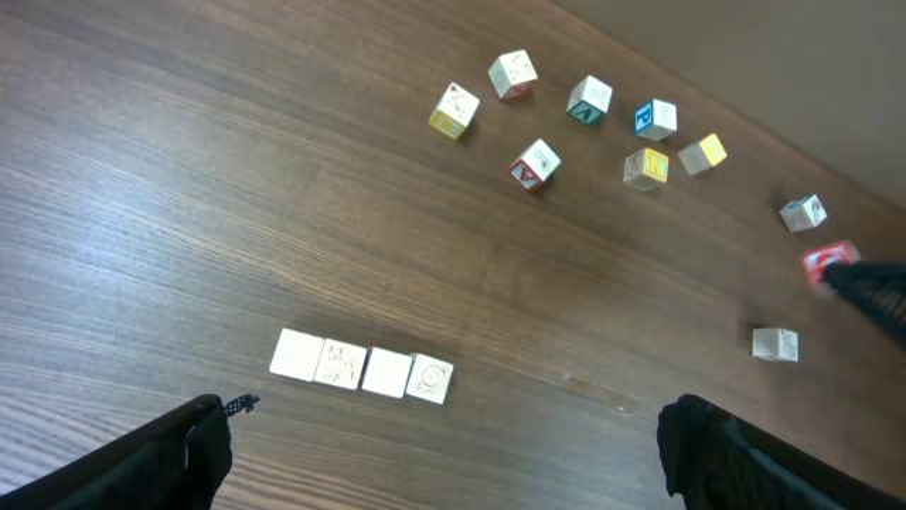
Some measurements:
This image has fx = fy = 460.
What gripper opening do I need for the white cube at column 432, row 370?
The white cube at column 432, row 370: about 2.9 cm.
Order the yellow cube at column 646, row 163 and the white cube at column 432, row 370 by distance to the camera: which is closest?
The white cube is nearer the lens.
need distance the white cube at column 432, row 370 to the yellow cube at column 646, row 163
About 29.2 cm.
